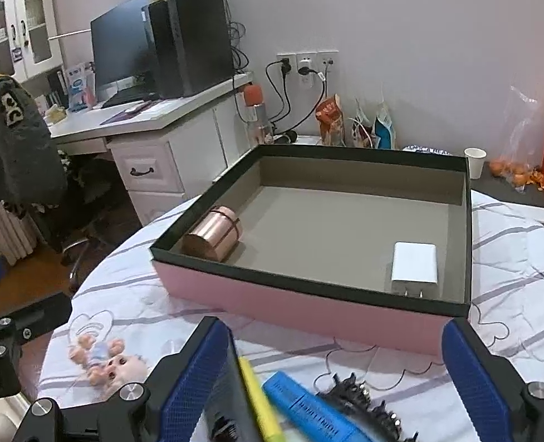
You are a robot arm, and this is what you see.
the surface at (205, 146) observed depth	1157 mm
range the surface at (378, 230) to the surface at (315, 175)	130 mm
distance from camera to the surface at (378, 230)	359 mm
